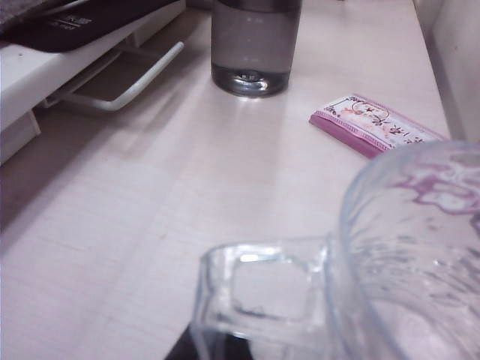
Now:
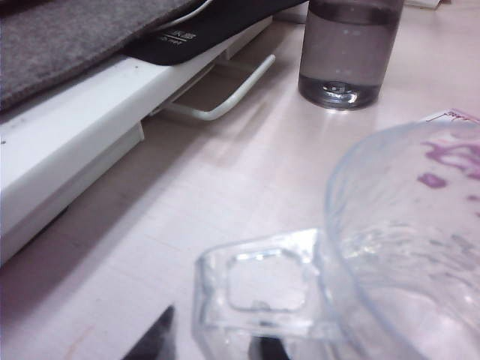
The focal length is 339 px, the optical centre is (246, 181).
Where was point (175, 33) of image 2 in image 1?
[68, 18]
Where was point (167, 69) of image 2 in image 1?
[57, 56]
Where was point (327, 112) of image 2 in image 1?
[239, 100]
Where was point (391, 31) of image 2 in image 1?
[293, 18]
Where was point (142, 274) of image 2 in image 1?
[37, 279]
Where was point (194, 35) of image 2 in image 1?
[90, 20]
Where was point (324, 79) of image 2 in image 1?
[234, 67]
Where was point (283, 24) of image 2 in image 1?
[196, 10]
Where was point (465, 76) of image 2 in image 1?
[367, 63]
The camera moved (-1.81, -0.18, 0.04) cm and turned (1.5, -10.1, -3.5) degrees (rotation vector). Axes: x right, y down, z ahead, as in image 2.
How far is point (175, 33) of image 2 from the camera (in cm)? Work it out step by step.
In image 1: (68, 18)
Lens distortion: small
With the camera's turn undone = (68, 18) rotated by (-1.5, 10.1, 3.5) degrees = (149, 32)
Shift in x = 149 - 175 = -26 px
Pixels from centre = 149 - 246 = -97 px
Depth = (focal length * move right - pixels from centre * move ahead) / shift = (339 * (-1.81) - (-97) * 0.04) / (-26) = (-613.59 - (-3.88)) / (-26) = -609.71 / (-26) = 23.5 cm
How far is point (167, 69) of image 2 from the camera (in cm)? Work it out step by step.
In image 1: (57, 56)
Lens distortion: small
With the camera's turn undone = (57, 56) rotated by (-1.5, 10.1, 3.5) degrees = (137, 66)
Shift in x = 137 - 167 = -30 px
Pixels from centre = 137 - 246 = -109 px
Depth = (focal length * move right - pixels from centre * move ahead) / shift = (339 * (-1.81) - (-109) * 0.04) / (-30) = (-613.59 - (-4.36)) / (-30) = -609.23 / (-30) = 20.3 cm
